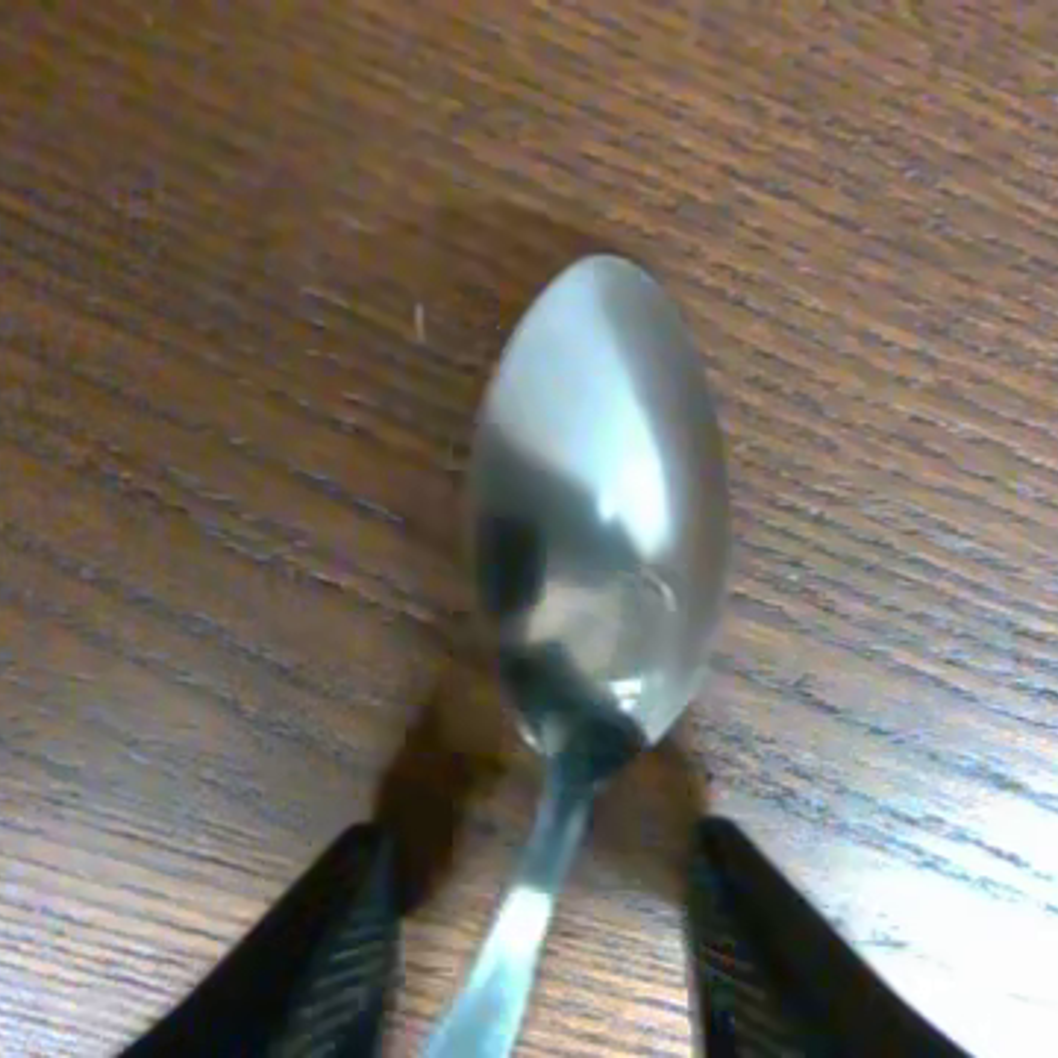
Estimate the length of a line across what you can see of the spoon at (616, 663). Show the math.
True size ≈ 2.0 cm
Opposite edges: (496, 654), (704, 671)
Size in the image = √((704 − 496)² + (671 − 654)²) = 209 px
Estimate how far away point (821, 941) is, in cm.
6.8
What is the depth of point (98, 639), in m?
0.093
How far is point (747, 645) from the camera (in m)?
0.093
